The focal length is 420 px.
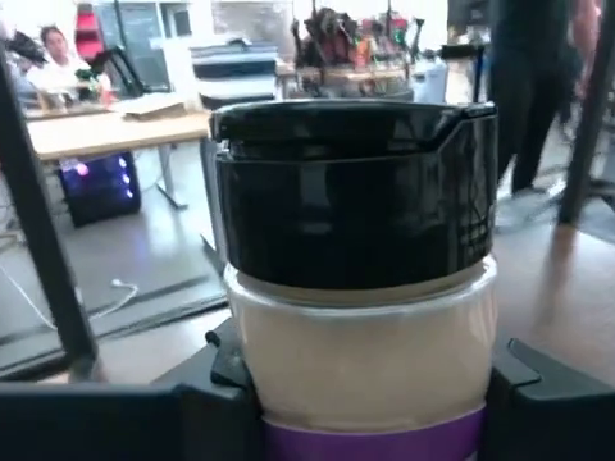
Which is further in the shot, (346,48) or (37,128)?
(346,48)

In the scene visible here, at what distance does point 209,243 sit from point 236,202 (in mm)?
2487

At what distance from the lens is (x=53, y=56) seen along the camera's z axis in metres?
2.90

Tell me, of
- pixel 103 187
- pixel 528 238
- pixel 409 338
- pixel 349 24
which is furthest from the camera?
pixel 349 24

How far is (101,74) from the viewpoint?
2.86 m

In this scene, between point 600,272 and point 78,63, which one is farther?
point 78,63

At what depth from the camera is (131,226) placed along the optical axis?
2.79 meters

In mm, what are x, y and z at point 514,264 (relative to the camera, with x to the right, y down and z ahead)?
(242, 40, 483)

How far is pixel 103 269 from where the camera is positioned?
88.75 inches

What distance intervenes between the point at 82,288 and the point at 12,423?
92.24 inches

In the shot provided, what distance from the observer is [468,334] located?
6.0 centimetres

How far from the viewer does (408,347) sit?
2.29 inches

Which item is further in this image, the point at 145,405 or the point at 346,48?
the point at 346,48

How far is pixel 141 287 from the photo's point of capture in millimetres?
2067

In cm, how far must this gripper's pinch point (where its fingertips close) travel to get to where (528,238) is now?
50.3

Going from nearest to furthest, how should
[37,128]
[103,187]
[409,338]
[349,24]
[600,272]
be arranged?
[409,338], [600,272], [37,128], [103,187], [349,24]

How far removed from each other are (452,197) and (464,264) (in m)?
0.01

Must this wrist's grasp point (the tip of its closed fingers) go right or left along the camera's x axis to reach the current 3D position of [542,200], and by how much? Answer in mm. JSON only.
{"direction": "right", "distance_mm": 335}

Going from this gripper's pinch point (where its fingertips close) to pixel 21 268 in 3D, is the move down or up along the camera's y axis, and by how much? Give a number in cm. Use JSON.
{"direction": "down", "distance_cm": 19.3}

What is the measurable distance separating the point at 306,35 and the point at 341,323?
377.3 cm

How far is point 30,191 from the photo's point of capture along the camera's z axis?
0.23 m

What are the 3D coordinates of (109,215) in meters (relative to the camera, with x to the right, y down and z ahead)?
(-1.389, -0.103, 2.903)

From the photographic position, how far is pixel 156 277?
2153mm

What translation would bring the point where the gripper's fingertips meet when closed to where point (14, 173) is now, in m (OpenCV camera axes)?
(-0.175, -0.052, 0.122)

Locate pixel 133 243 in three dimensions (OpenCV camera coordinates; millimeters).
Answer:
(-1066, 83, 2543)

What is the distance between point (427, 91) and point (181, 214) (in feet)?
5.92

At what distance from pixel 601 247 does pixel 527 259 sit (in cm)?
9.7
